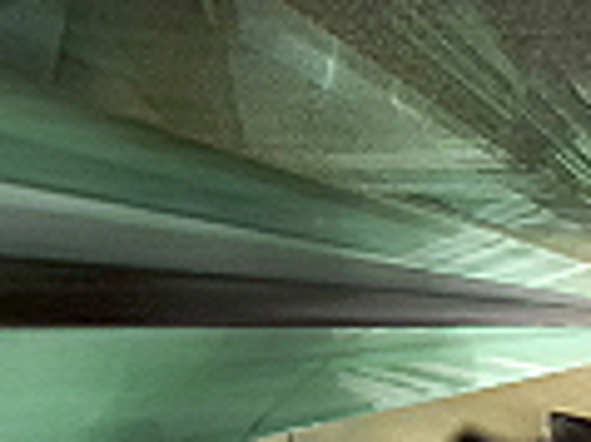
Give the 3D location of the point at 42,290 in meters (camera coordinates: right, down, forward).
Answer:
(-0.062, 0.017, 0.119)

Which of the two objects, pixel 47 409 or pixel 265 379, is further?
pixel 265 379

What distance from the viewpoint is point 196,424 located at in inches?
5.33

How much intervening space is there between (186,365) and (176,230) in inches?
1.50

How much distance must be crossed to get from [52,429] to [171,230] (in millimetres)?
56

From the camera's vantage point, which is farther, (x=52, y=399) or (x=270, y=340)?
(x=270, y=340)

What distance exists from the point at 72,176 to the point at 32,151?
0.010 m

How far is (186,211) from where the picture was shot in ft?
0.452

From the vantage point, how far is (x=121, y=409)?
4.77 inches

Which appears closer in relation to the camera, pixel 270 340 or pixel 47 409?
pixel 47 409

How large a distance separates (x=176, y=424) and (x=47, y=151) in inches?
3.18

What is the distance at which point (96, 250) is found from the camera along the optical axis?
0.408 ft

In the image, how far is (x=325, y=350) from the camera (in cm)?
16.1

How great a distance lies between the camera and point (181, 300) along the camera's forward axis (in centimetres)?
13.2

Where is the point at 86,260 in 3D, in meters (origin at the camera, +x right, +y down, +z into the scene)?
(-0.054, 0.010, 0.124)

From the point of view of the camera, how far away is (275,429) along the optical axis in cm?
15.5

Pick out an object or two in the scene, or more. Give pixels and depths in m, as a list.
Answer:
- dark strip [235,295]: 0.141 m

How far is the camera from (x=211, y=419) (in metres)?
0.138
